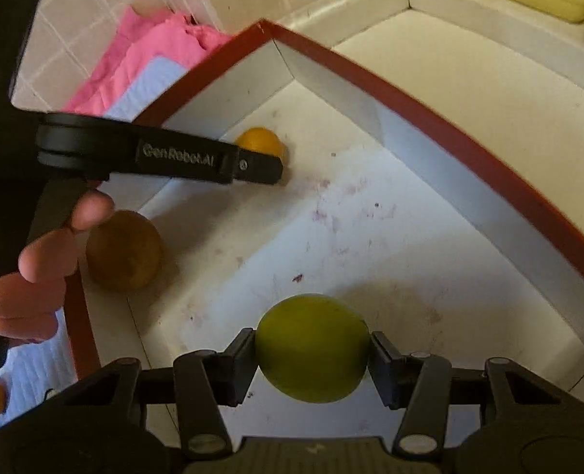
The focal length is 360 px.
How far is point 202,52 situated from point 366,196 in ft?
0.758

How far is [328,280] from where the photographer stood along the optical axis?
199 mm

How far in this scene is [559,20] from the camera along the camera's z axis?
245 mm

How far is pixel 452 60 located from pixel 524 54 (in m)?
0.085

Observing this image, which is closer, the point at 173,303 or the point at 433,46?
the point at 173,303

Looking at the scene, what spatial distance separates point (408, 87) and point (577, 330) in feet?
0.857

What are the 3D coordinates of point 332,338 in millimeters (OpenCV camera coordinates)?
(13, 34, 118)

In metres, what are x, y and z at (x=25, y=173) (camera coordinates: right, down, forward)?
(-0.112, -0.027, 0.119)

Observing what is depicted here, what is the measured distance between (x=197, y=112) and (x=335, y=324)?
21.3 cm

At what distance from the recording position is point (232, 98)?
27.2 centimetres

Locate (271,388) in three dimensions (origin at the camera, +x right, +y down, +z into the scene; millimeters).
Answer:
(-12, 81, 183)

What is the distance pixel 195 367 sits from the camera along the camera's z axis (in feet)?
0.283

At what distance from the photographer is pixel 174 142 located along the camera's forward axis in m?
0.142

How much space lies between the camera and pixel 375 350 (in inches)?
4.55

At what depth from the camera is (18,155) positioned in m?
0.113

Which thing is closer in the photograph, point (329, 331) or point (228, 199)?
point (329, 331)

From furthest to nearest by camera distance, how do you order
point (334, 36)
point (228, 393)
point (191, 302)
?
point (334, 36), point (191, 302), point (228, 393)

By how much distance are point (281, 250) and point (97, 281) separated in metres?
0.132

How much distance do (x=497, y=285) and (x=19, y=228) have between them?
234 millimetres

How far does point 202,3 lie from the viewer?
0.292 meters

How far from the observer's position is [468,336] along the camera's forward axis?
15.6 centimetres

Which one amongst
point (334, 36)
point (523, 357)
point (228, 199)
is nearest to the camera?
point (523, 357)

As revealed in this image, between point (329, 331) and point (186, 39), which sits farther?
point (186, 39)
